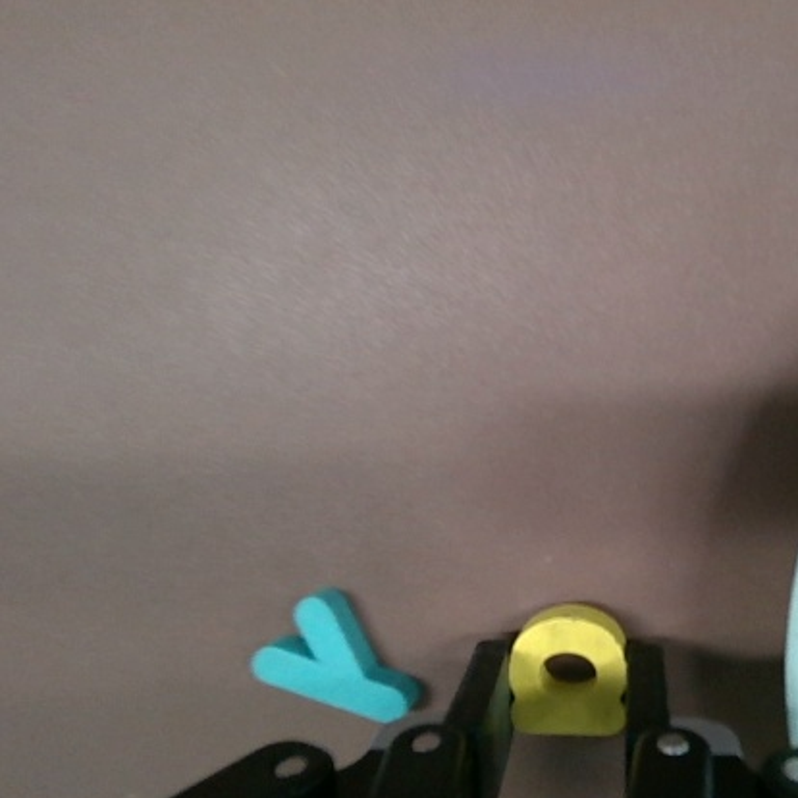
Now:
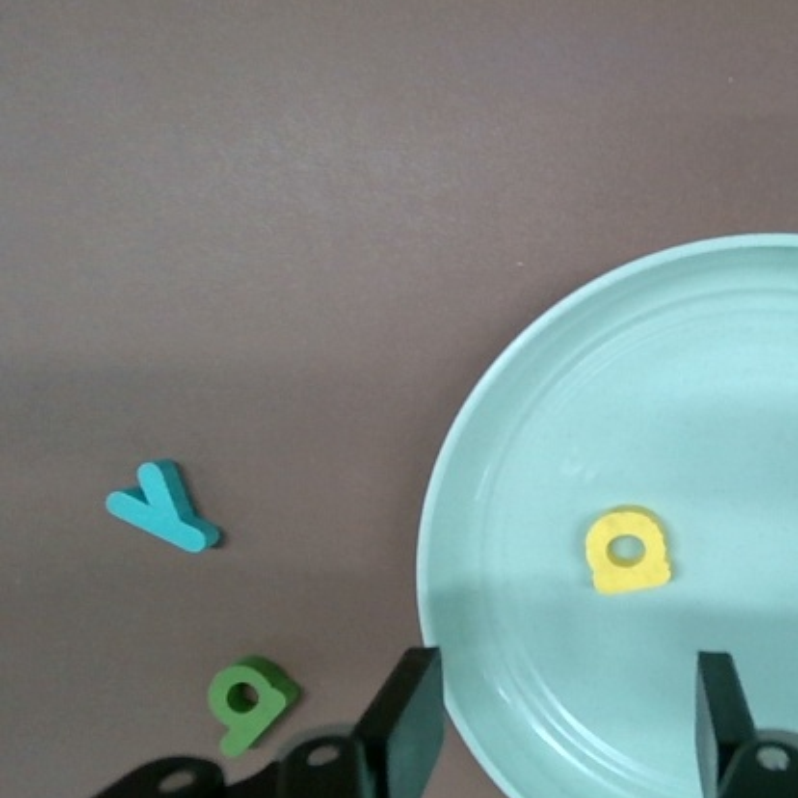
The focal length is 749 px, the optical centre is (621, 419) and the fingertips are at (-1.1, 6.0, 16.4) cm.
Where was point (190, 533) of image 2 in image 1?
[381, 694]
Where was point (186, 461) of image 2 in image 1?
[360, 588]
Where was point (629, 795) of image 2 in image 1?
out of view
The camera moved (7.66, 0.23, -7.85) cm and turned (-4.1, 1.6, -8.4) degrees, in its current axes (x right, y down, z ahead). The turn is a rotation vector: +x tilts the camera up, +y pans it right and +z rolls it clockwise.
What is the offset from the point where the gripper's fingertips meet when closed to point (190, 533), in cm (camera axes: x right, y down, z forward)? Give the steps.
Same point in image 1: (381, 694)
Lens distortion: small
Corrected for the turn = (381, 694) rotated by (4.1, -1.6, 8.4) degrees = (330, 599)
Disparity in x = 330 - 190 = 140 px
Pixels from centre = 330 - 621 = -291 px
Depth = (focal length * move right - pixels from centre * move ahead) / disparity = (749 * 7.66 - (-291) * (-7.85)) / 140 = (5737.34 - 2284.35) / 140 = 3452.99 / 140 = 24.7 cm
Right of the camera: about -14.4 cm
Down from the camera: about 3.8 cm
Offset = (right, down, depth) - fingertips = (-14.4, 3.8, 24.7) - (-1.1, 6.0, 16.4) = (-13.3, -2.2, 8.3) cm
Between the fingers? no
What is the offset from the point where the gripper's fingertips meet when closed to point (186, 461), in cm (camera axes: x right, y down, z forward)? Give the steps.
Same point in image 1: (360, 588)
Lens distortion: small
Corrected for the turn = (360, 588) rotated by (4.1, -1.6, 8.4) degrees = (322, 493)
Disparity in x = 322 - 186 = 136 px
Pixels from centre = 322 - 621 = -299 px
Depth = (focal length * move right - pixels from centre * move ahead) / disparity = (749 * 7.66 - (-299) * (-7.85)) / 136 = (5737.34 - 2347.15) / 136 = 3390.19 / 136 = 24.9 cm
Right of the camera = (x - centre x) * depth / focal length = (186 - 621) * 24.9 / 749 = -14.5 cm
Down from the camera = (y - centre y) * depth / focal length = (461 - 419) * 24.9 / 749 = 1.4 cm
Offset = (right, down, depth) - fingertips = (-14.5, 1.4, 24.9) - (-1.1, 6.0, 16.4) = (-13.4, -4.6, 8.5) cm
Between the fingers? no
